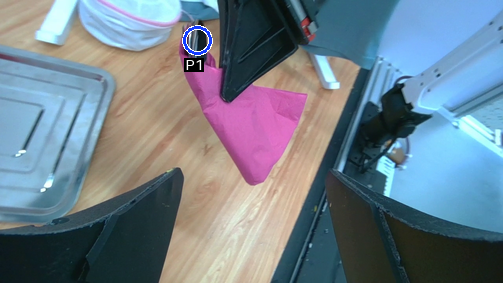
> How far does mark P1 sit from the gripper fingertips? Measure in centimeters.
roughly 12.8 centimetres
